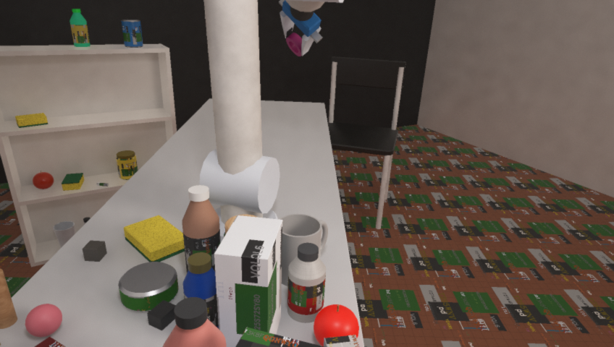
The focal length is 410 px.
> What is the distance between the camera and the spot at pixel column 515, row 217? Give it in centimeters. Leave out the unit.
242.7
> How far is the can near column 148, row 285 from where the picture was taken? Give it in centimeters. Leave out the unit.
60.9
> how far away is the sponge near column 155, row 238 from the camera in this shot
Give it in centimeters. Leave out the unit.
73.9
> Straight-line distance, the bottle near column 305, row 284 to the can near column 148, row 285? Give it in centimeters. Leave out the unit.
23.9
> From the camera's viewpoint, is the spot at pixel column 18, row 282 closer in than the bottle near column 305, row 284? Yes or no?
No
> The spot at pixel column 360, row 249 and the spot at pixel column 224, row 245: which one is nearer to the camera?
spot at pixel column 224, row 245
